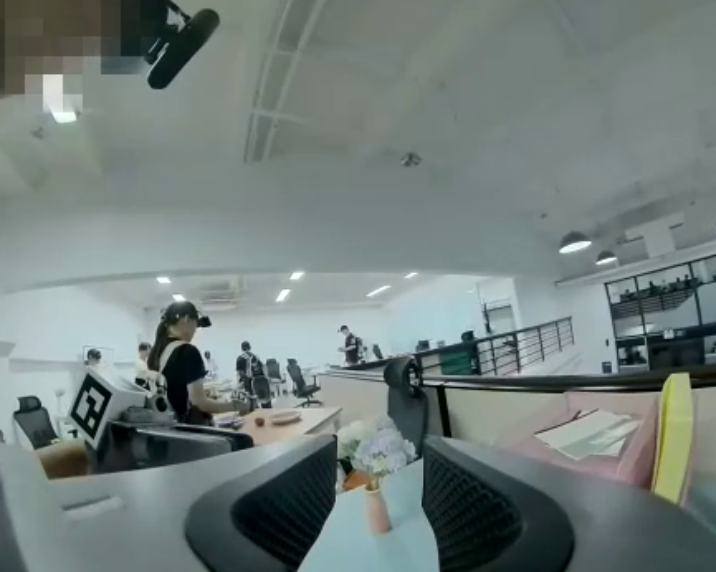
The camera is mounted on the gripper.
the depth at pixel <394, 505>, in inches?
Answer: 22.4 inches.
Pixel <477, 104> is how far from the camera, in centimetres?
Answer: 224.4 centimetres.
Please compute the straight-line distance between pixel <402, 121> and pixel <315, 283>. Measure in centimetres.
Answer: 417.6 centimetres.
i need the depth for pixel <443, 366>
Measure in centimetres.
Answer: 348.5 centimetres.
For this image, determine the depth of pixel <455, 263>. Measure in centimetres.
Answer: 368.2 centimetres.
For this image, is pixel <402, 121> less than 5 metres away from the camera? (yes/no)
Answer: Yes.
